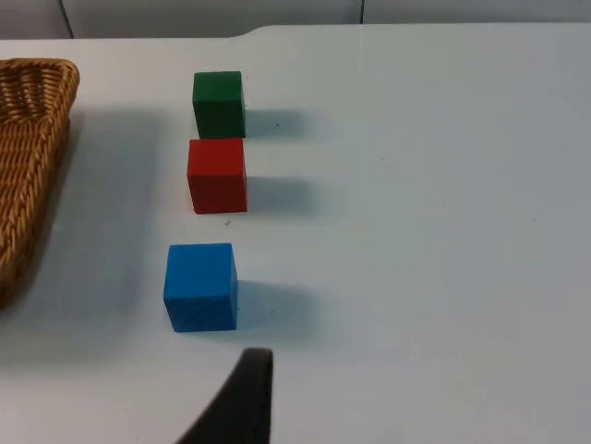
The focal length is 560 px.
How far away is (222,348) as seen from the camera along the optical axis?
44.1 cm

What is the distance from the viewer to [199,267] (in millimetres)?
430

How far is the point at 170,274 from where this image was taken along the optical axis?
0.426 metres

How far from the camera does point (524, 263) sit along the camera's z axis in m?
0.492

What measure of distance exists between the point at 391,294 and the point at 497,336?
87mm

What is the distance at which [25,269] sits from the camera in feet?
1.612

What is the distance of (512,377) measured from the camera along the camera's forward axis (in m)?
0.420

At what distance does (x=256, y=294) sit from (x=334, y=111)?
10.57 inches

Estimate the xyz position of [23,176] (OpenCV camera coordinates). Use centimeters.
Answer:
(-26.3, -6.0, 55.2)

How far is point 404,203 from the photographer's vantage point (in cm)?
54.3

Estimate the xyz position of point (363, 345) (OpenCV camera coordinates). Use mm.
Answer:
(54, 84, 441)

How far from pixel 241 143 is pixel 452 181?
8.38 inches

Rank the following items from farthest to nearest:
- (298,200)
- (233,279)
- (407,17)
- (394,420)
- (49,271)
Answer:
(407,17), (298,200), (49,271), (233,279), (394,420)

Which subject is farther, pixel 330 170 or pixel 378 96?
pixel 378 96

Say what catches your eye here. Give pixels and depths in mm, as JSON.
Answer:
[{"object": "blue cube", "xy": [200, 286], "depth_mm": 419}, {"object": "red cube", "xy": [218, 175], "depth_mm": 497}]

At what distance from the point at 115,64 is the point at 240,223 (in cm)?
32.7

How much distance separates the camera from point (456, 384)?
418 millimetres

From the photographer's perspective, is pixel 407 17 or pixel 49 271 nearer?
pixel 49 271
